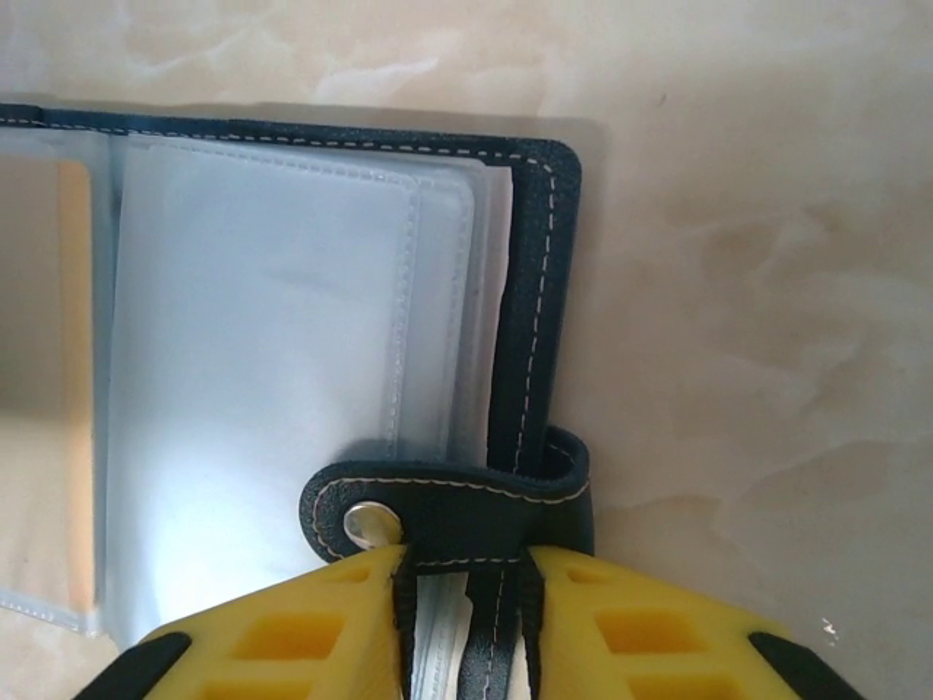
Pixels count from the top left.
How far across, left or right, is the tan card from the jaws? Measure in inches. Roughly is fine. Just the number. Positive means right.

-3

Left or right: which way must the jaws travel to line up with the snap button?

left

What's the tool-frame vertical offset between the gripper's line and the tan card? Measure in inches. Roughly is fine. Just the number. Positive means up.

+1

Tell me how far into the scene the tan card sits, measured from the camera. Measure in inches. Roughly is fine. Just the number.

4

